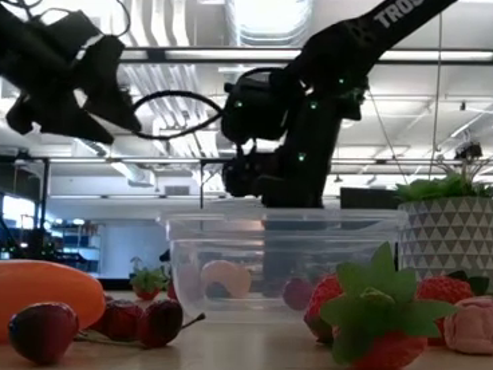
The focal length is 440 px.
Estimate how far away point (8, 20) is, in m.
0.403
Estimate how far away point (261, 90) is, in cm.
50.5
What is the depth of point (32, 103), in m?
0.456
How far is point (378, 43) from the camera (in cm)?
47.0
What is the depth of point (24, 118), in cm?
48.5
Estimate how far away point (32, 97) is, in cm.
44.6
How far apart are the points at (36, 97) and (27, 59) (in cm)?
3.9
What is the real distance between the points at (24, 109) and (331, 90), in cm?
34.5
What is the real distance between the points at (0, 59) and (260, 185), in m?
0.267
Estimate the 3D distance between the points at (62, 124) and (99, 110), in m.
0.078
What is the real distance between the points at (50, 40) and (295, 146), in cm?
27.2
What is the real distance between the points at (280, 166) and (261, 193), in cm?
8.6
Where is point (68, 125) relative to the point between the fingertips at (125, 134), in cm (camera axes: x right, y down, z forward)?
-5.9, -0.7, -1.8
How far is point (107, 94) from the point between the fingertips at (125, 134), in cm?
6.6
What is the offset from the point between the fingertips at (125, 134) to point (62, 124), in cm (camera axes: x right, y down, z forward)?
-6.4, -0.7, -2.3
